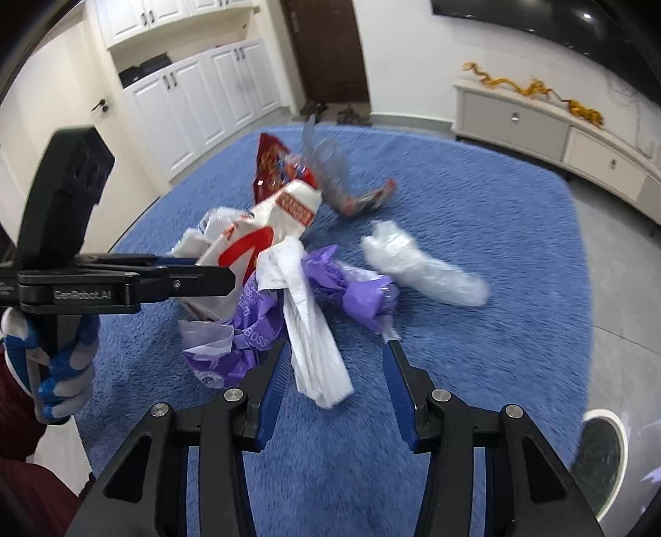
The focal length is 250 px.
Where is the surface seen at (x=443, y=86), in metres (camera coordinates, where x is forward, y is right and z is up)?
(1.100, 0.650, 1.175)

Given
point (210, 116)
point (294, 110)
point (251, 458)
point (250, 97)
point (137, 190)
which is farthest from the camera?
point (294, 110)

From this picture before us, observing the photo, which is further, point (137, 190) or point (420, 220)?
point (137, 190)

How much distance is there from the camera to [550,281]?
15.2 centimetres

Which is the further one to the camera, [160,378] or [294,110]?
[294,110]

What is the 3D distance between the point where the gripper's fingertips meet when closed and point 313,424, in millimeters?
48

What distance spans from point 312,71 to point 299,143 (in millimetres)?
2423

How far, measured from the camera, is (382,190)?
0.218 metres

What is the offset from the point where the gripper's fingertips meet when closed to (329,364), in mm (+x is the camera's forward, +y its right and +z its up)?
(5, -5, -9)

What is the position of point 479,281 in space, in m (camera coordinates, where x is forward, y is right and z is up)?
(0.143, 0.091, 0.000)

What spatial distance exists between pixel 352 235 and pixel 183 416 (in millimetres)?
185

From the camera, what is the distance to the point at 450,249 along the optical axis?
0.189 metres

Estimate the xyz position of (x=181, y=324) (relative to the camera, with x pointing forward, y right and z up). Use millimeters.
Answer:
(123, -86, -24)

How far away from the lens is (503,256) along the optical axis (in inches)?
6.91

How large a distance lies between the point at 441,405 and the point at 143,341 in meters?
0.247

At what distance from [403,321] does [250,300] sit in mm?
97

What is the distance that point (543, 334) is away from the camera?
131 millimetres

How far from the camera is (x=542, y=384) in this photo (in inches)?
4.42

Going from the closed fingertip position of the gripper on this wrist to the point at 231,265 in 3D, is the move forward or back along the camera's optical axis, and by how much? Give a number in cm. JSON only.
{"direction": "forward", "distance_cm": 3.9}

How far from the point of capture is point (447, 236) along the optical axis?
0.650ft

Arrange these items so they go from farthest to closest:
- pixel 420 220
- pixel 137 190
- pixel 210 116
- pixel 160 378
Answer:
pixel 210 116 > pixel 137 190 > pixel 420 220 > pixel 160 378

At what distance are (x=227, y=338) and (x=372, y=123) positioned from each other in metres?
1.869

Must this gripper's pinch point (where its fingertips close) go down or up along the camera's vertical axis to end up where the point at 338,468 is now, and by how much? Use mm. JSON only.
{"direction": "down", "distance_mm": 66}

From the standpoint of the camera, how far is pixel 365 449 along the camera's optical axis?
117mm

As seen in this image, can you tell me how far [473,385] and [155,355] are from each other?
0.802 feet

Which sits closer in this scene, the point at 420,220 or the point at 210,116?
the point at 420,220

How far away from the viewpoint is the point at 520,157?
1036 millimetres
